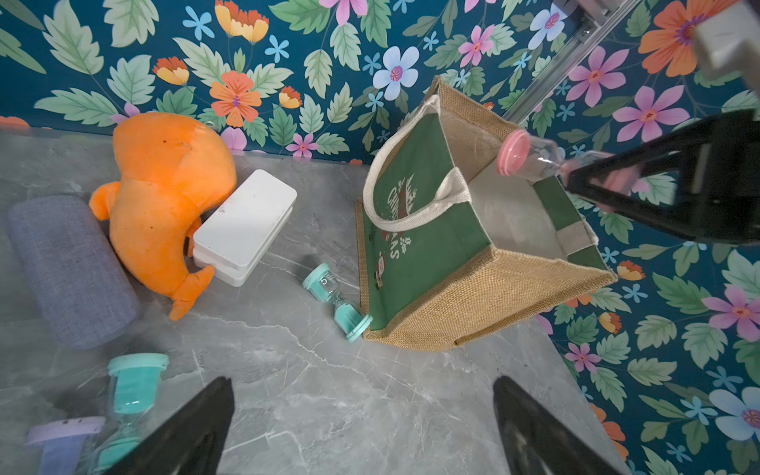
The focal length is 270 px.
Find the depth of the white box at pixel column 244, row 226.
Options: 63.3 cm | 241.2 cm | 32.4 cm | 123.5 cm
32.4 cm
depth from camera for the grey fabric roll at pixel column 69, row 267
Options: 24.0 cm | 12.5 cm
24.0 cm
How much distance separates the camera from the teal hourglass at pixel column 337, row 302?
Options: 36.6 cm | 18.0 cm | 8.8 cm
36.6 cm
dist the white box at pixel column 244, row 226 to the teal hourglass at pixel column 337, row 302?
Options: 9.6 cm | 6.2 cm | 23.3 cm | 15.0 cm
15.0 cm
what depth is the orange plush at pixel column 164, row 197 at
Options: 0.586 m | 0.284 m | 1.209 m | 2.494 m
0.284 m
